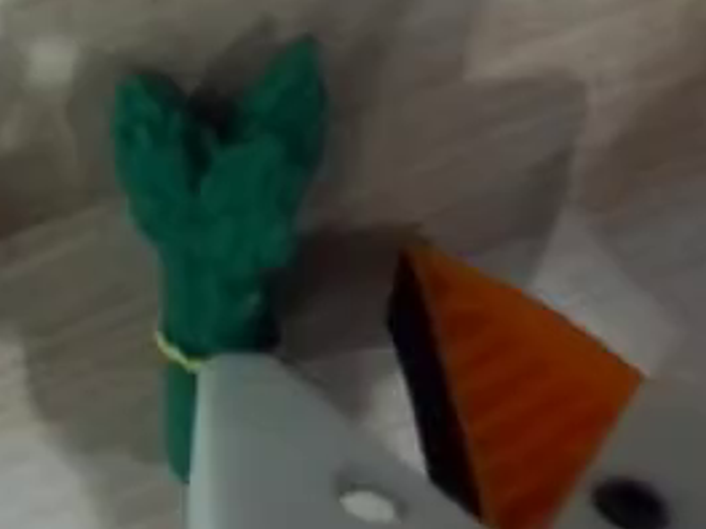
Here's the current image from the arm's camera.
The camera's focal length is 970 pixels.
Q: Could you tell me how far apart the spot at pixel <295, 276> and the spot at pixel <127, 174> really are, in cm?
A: 4.7
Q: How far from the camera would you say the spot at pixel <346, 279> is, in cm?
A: 19.3
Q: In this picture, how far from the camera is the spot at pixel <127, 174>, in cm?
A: 15.2
